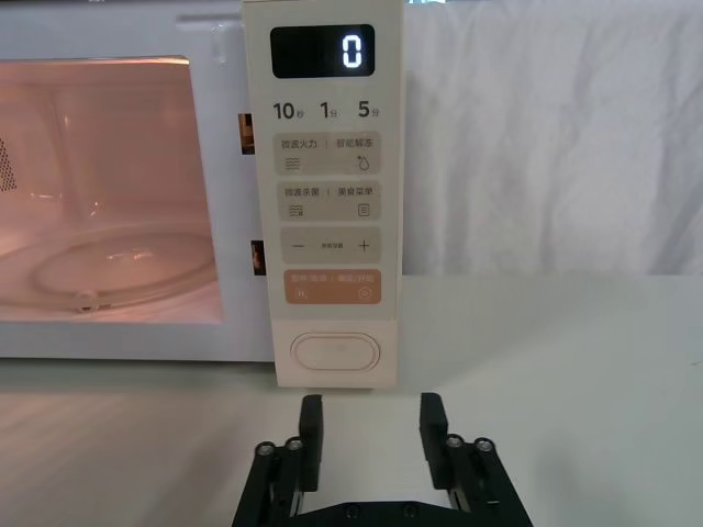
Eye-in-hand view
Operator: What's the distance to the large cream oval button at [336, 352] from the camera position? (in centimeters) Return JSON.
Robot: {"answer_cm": 28.1}
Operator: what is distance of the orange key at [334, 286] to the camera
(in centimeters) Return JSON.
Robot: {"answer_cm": 26.4}
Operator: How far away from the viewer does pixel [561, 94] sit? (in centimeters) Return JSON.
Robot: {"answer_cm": 50.3}
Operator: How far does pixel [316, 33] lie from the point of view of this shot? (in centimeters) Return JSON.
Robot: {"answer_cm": 21.5}
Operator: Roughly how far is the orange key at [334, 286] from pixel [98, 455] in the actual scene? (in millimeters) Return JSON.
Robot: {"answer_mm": 173}
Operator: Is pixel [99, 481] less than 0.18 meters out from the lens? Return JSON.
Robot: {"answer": false}
